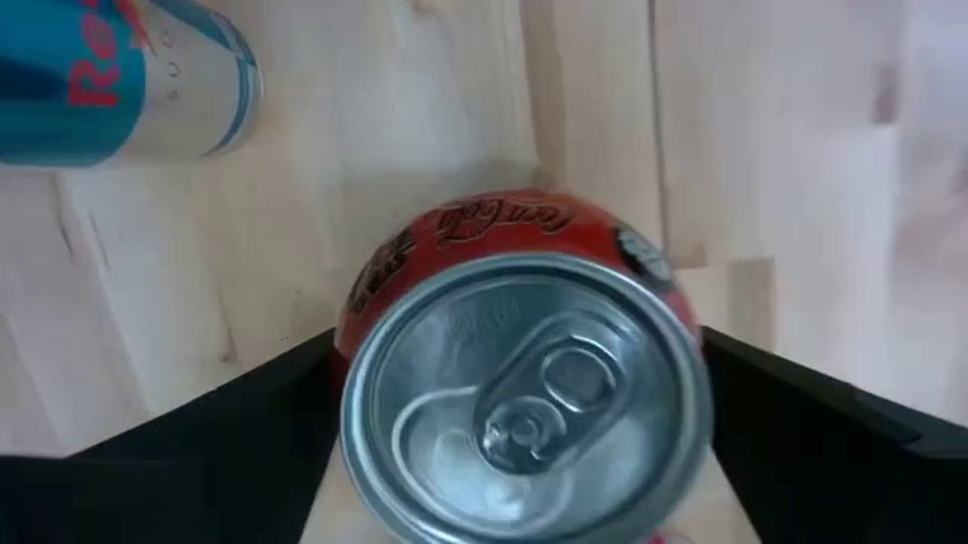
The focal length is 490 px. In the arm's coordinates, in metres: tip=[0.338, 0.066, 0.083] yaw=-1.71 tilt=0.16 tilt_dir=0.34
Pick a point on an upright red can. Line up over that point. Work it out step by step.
Upright red can: at (521, 384)
Spot straight below the gripper: (528, 350)
Error right in the image ≈ -0.001 m
Error up in the image ≈ 0.010 m (as if seen from straight overhead; perspective puts the point's pixel below the landing spot)
Image right, in the arm's axes = (cos(yaw), sin(yaw)) = (cos(-1.71), sin(-1.71)) = (-0.139, -0.990)
Image up, in the arm's axes = (-sin(yaw), cos(yaw)) = (0.990, -0.139)
Move = error right * image right + error up * image up = -0.001 * (-0.139, -0.990) + 0.010 * (0.990, -0.139) = (0.010, 0.000) m
Goal = tip + move = (0.338, 0.066) + (0.010, 0.000) = (0.348, 0.066) m
Distance to move = sqrt(0.010^2 + 0.000^2) = 0.010 m
Lined up to begin with (within 0.02 m)? 0.010 < 0.02, so yes
